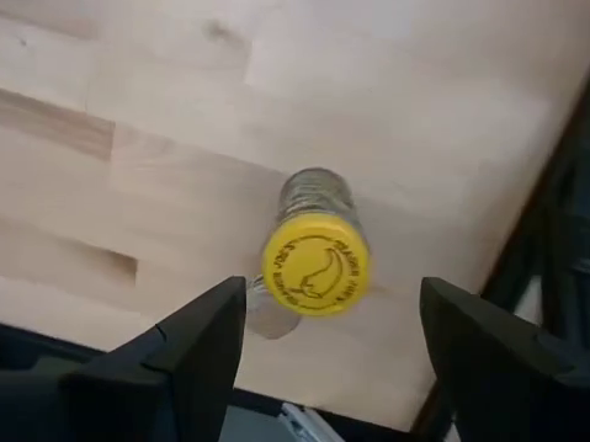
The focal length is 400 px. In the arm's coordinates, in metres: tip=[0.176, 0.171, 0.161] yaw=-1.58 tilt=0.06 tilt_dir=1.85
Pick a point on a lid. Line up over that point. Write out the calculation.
Lid: at (315, 253)
Going straight down, the gripper lands at: (326, 157)
Offset right in the picture ≈ -0.005 m
Offset up in the picture ≈ -0.018 m
Picture right, in the arm's axes = (cos(yaw), sin(yaw)) = (cos(-1.58), sin(-1.58)) = (-0.009, -1.000)
Picture up, in the arm's axes = (-sin(yaw), cos(yaw)) = (1.000, -0.009)
Move = offset right × picture right + offset up × picture up = -0.005 × (-0.009, -1.000) + (-0.018) × (1.000, -0.009) = (-0.018, 0.005) m
Target = tip + move = (0.176, 0.171) + (-0.018, 0.005) = (0.158, 0.176) m
Distance to move = √((-0.018)² + 0.005²) = 0.019 m
Lined up before moving (within 0.02 m)? 0.019 < 0.02, so yes
